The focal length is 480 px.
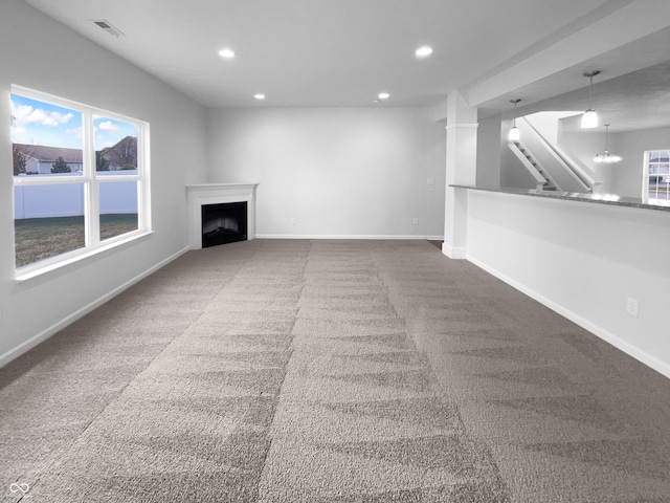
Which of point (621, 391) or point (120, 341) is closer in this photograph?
point (621, 391)

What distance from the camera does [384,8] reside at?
355 cm

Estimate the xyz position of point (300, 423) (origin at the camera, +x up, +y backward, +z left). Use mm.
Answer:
(-866, -2422, 171)

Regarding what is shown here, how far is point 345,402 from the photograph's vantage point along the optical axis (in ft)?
8.71

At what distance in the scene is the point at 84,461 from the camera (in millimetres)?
2084

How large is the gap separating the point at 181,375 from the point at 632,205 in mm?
3057

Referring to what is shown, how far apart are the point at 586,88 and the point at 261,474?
6.22m

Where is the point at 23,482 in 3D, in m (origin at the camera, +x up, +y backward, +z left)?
(-0.93, -1.94, 1.25)

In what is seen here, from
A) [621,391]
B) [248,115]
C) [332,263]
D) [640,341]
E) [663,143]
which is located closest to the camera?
[621,391]

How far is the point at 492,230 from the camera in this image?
6160 mm

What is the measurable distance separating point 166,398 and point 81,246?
259 cm

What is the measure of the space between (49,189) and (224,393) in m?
2.55

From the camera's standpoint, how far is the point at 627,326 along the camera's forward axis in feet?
11.3

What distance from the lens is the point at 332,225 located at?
30.9ft

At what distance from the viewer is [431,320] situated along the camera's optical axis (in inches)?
165

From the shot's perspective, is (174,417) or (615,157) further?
(615,157)

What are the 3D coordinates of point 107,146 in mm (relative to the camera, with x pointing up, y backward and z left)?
(1125, -5152, 2435)

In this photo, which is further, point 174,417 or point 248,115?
point 248,115

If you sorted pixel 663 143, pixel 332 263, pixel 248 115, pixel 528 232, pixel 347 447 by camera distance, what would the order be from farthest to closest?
pixel 663 143 → pixel 248 115 → pixel 332 263 → pixel 528 232 → pixel 347 447

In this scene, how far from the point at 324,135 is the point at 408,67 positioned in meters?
3.77

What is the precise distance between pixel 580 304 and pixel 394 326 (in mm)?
1589

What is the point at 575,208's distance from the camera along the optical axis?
420 centimetres

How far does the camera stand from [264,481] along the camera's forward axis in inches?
77.0
